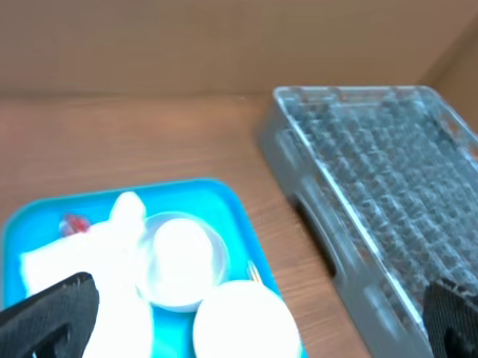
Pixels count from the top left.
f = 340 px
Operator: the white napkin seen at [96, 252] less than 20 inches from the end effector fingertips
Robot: Yes.
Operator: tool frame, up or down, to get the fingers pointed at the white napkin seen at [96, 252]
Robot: Down.
